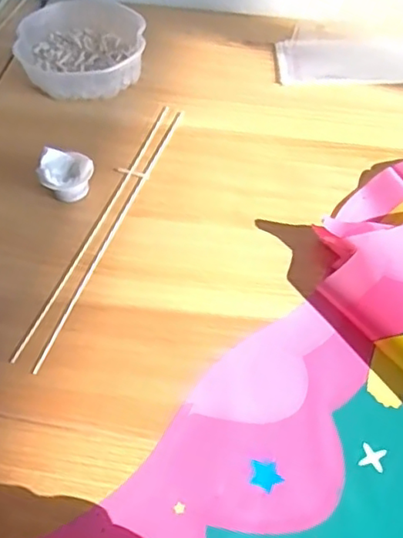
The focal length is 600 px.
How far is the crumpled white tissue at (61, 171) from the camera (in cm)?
62.0
